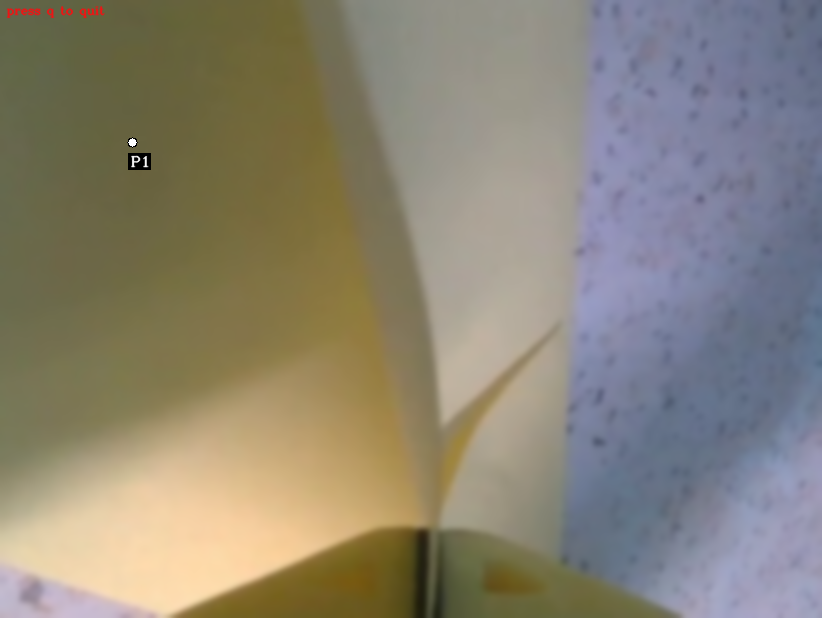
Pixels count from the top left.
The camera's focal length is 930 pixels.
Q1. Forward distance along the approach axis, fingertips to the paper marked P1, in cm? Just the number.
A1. 2.2

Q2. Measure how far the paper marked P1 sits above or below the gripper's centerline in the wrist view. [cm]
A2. up by 3.8

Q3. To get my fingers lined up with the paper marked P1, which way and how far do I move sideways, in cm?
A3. left by 3.1

